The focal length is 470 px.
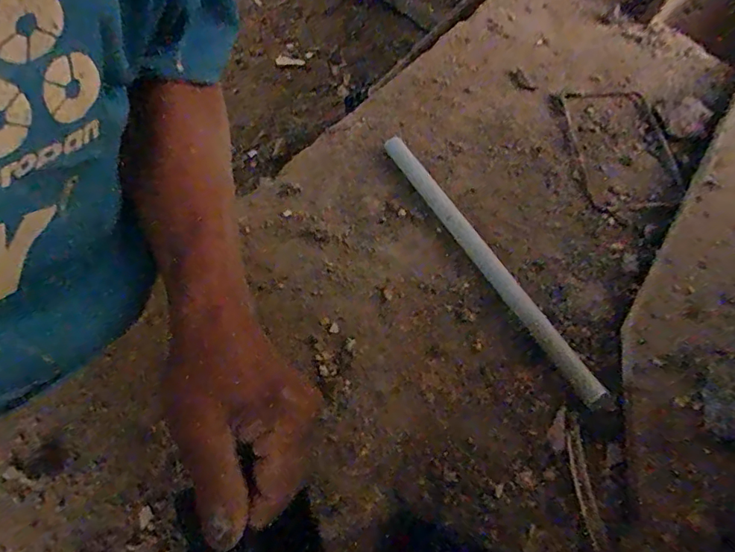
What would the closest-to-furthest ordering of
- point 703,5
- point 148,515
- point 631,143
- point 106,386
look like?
point 148,515 < point 106,386 < point 631,143 < point 703,5

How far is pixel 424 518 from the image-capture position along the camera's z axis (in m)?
0.327

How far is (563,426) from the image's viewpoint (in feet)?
1.154

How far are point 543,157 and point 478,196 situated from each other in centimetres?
8.4

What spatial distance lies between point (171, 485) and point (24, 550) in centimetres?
9.6

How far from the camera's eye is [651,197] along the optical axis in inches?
17.48

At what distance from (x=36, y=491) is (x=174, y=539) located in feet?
0.333

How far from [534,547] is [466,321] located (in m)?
0.164

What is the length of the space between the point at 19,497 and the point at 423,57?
0.517 meters

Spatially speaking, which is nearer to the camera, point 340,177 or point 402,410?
point 402,410

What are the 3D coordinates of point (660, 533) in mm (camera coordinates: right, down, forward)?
(193, 169, 311)

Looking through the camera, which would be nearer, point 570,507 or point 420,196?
point 570,507

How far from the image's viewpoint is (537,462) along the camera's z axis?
1.130 ft

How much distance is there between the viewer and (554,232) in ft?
1.408

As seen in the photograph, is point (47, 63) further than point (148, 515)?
No

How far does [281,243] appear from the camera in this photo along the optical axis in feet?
1.335

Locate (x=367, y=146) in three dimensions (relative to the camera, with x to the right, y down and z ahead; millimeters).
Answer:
(0, -123, 450)

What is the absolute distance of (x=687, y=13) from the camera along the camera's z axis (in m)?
0.670

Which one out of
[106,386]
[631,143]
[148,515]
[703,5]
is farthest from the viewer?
[703,5]

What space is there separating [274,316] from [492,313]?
0.177m

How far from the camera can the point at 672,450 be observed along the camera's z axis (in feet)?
1.092

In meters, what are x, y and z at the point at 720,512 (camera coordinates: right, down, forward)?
(0.233, 0.156, 0.312)

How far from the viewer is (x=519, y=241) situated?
42.0cm
